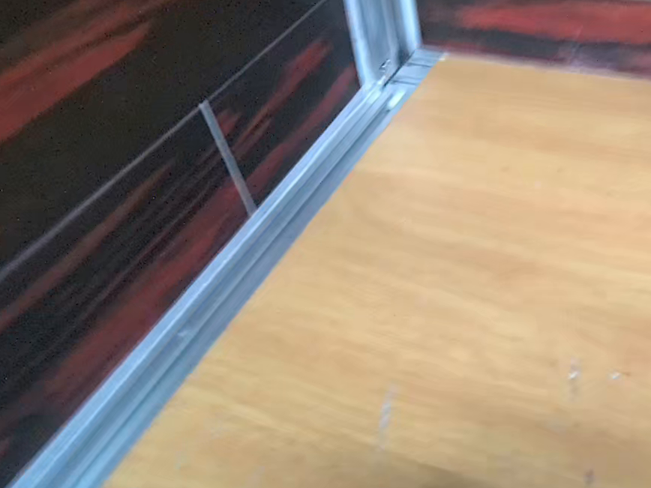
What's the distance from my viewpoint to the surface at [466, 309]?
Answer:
roughly 24.2 cm
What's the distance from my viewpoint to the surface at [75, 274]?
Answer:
roughly 30.5 cm
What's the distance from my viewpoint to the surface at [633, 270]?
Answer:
roughly 22.9 cm
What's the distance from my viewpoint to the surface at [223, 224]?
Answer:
roughly 37.7 cm
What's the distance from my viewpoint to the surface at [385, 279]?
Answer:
roughly 27.1 cm
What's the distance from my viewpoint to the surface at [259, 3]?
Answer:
roughly 38.0 cm
